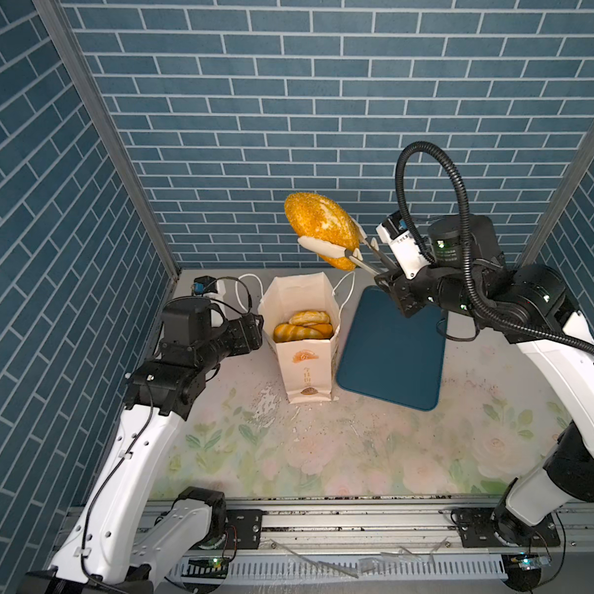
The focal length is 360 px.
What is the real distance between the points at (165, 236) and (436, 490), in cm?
106.5
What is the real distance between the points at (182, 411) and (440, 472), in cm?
61.1
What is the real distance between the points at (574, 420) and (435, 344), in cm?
59.9
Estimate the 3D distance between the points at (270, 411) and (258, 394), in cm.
5.7
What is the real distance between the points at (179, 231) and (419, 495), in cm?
101.8
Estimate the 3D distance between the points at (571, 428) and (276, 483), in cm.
59.9
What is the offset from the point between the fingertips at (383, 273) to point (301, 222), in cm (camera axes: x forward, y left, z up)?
2.6, 14.4, 9.5
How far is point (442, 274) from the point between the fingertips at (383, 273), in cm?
18.4
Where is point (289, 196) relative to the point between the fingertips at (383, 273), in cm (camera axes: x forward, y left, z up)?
4.5, 16.7, 14.5
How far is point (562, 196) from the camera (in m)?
1.05
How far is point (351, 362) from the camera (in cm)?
100.8
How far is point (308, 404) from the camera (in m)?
0.93
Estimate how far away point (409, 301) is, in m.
0.54
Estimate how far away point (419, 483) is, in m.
0.82
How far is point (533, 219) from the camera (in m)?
1.14
